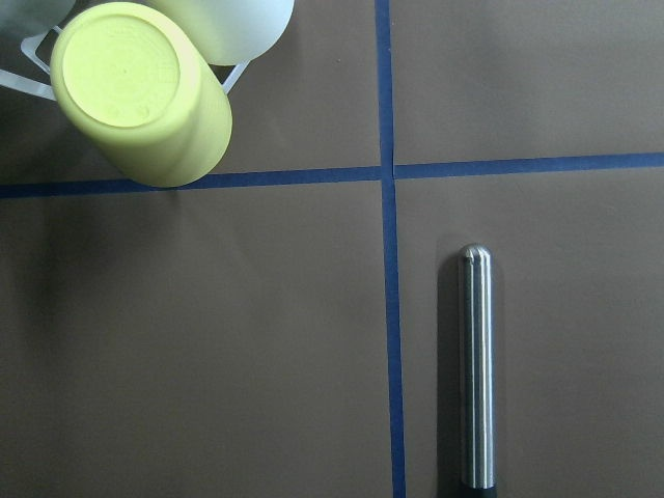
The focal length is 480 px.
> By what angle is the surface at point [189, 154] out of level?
around 86 degrees
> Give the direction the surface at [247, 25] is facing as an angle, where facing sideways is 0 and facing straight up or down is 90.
around 10 degrees
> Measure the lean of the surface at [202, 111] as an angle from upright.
around 1 degree
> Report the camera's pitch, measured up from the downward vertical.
around 6 degrees
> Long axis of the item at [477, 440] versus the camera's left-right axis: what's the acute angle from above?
around 88 degrees
